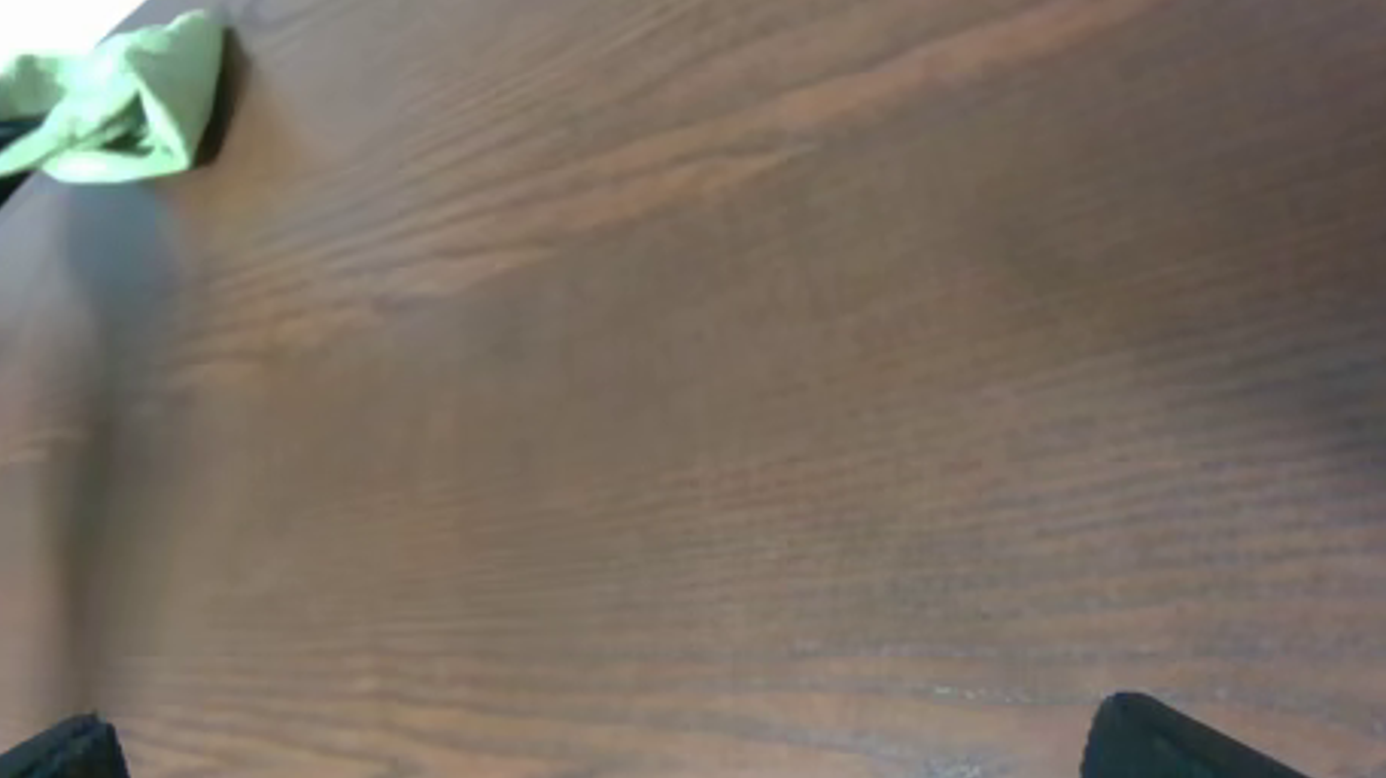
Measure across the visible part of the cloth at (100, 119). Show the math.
Actual span ~ 7.6 cm
Edge pixels: (100, 44), (100, 180)
Apparent span = 180 - 44 = 136 px
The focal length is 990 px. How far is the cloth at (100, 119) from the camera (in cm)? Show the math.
Distance from the camera = focal length * actual span / apparent span = 990 * 7.6 / 136 = 55.3 cm
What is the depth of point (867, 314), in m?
0.27
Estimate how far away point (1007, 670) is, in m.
0.23
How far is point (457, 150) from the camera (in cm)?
41.3
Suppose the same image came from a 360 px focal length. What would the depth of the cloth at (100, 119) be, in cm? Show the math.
Distance from the camera = focal length * actual span / apparent span = 360 * 7.6 / 136 = 20.1 cm
